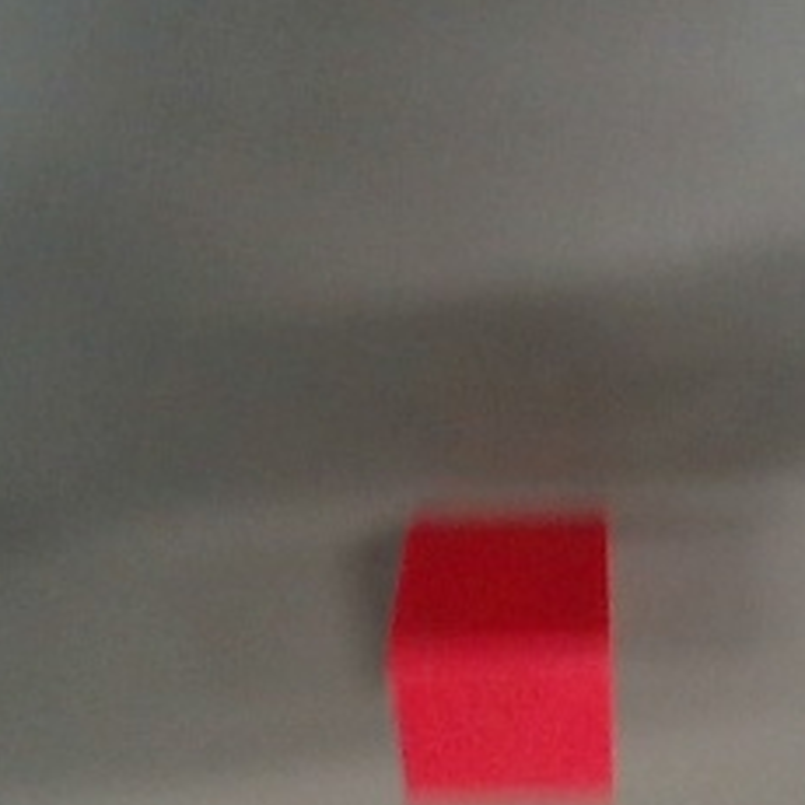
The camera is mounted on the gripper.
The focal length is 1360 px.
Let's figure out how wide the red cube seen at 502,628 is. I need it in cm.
roughly 3.5cm
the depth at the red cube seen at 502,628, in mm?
roughly 221mm
